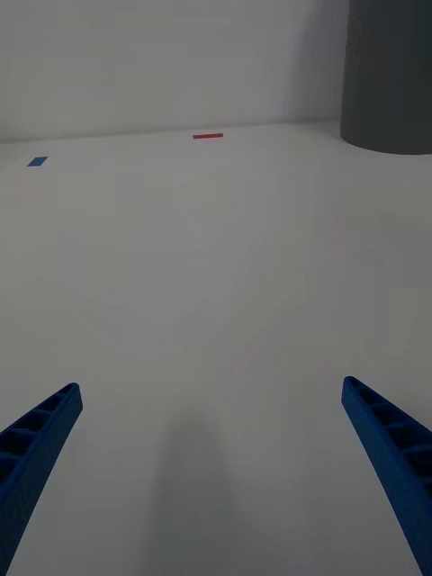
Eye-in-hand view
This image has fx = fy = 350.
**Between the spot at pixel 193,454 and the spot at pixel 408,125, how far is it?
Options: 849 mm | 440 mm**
440 mm

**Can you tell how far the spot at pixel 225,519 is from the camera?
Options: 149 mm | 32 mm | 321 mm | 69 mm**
149 mm

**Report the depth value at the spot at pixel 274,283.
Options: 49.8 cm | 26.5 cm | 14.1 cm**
26.5 cm

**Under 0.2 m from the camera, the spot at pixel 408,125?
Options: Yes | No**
No

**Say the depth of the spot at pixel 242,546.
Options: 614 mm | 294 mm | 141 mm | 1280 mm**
141 mm

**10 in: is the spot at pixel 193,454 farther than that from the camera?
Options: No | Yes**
No

